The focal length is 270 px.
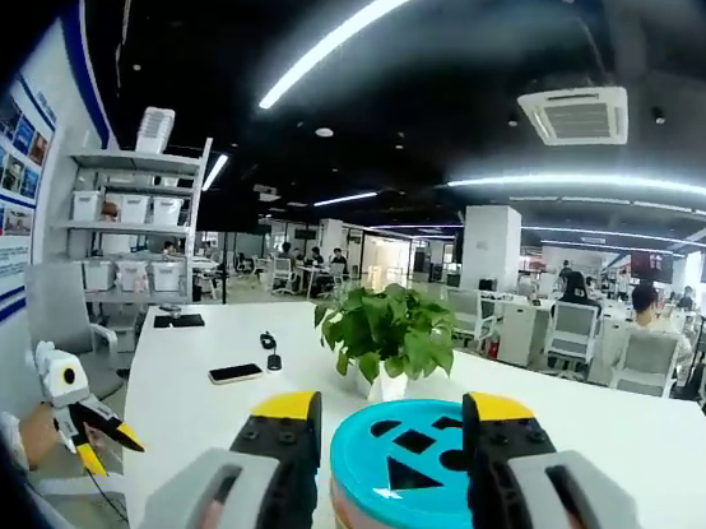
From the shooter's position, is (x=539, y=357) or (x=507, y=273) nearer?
(x=539, y=357)

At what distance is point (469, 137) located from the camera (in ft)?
8.836

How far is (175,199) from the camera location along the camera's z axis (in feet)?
6.292

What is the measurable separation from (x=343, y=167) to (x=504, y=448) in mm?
4592

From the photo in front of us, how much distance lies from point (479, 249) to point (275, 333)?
4.347 metres

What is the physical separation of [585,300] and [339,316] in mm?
2461

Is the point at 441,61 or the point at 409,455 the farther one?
the point at 441,61

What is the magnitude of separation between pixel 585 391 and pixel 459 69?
7.676ft

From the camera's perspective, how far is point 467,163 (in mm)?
3391

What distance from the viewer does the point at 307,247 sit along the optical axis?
6.271 m

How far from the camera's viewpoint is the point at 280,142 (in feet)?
11.603

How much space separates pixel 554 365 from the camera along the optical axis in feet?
7.283

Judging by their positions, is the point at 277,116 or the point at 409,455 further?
the point at 277,116

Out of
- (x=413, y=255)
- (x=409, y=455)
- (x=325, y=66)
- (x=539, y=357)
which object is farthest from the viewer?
(x=413, y=255)

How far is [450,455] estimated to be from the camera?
0.635ft

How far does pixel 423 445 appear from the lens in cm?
21.4

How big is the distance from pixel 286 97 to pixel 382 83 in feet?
3.510

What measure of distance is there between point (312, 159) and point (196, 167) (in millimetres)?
2458

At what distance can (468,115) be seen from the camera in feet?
7.490

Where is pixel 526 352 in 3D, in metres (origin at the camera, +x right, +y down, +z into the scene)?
(2.011, 1.027, 2.526)

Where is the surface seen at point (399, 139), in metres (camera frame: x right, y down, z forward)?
(0.564, -1.613, 3.144)

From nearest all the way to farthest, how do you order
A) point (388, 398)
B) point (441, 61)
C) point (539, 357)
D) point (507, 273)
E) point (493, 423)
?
point (493, 423) → point (388, 398) → point (441, 61) → point (539, 357) → point (507, 273)

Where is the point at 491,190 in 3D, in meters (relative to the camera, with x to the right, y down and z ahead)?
(2.539, -1.411, 4.383)
